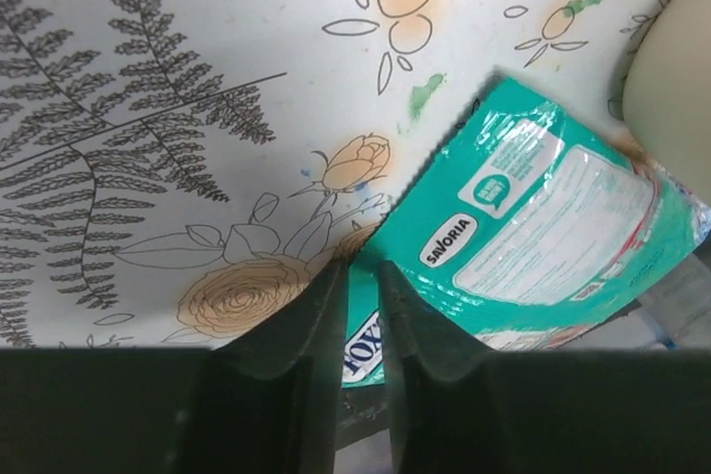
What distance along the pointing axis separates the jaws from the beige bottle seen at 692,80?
1.4 centimetres
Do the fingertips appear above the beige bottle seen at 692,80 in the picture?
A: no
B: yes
A: no
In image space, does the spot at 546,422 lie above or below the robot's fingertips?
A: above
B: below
B: below
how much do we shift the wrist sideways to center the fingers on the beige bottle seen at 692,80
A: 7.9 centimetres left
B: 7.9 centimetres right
B: 7.9 centimetres right
